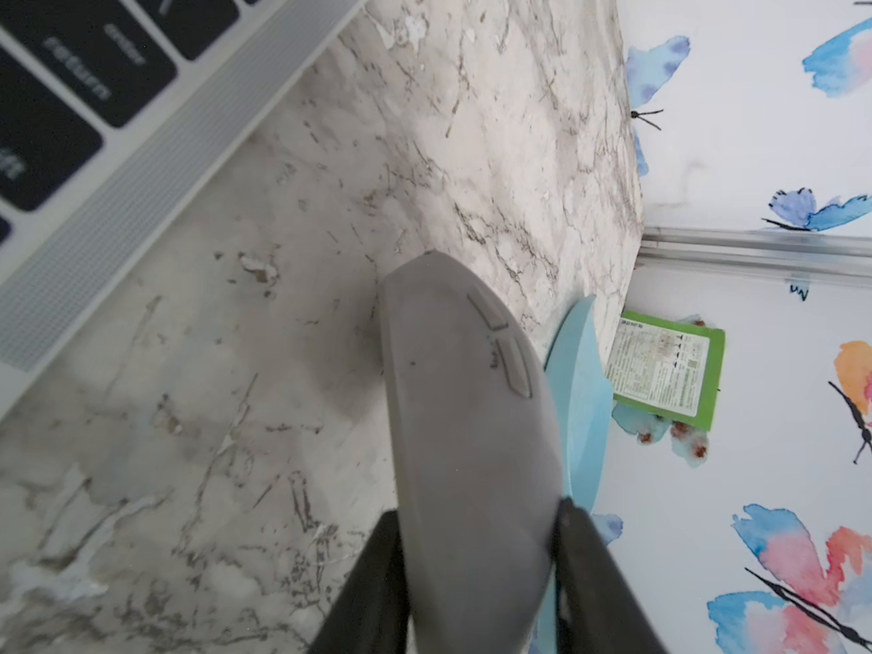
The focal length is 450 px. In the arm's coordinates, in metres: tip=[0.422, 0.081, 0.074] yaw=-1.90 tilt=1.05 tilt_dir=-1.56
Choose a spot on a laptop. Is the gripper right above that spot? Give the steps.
Laptop: at (72, 42)
Going straight down, the gripper lands at: (295, 452)
Gap right in the picture ≈ -0.043 m
Gap up in the picture ≈ 0.090 m
Picture right, in the arm's axes = (cos(yaw), sin(yaw)) = (cos(-1.90), sin(-1.90)) = (-0.323, -0.946)
Picture up, in the arm's axes = (-sin(yaw), cos(yaw)) = (0.946, -0.323)
Move = gap right × picture right + gap up × picture up = -0.043 × (-0.323, -0.946) + 0.090 × (0.946, -0.323) = (0.099, 0.012) m
Target = tip + move = (0.422, 0.081) + (0.099, 0.012) = (0.521, 0.093) m
Distance to move = √(0.099² + 0.012²) = 0.100 m
Lined up (within 0.02 m)? 0.100 ≥ 0.02, so no
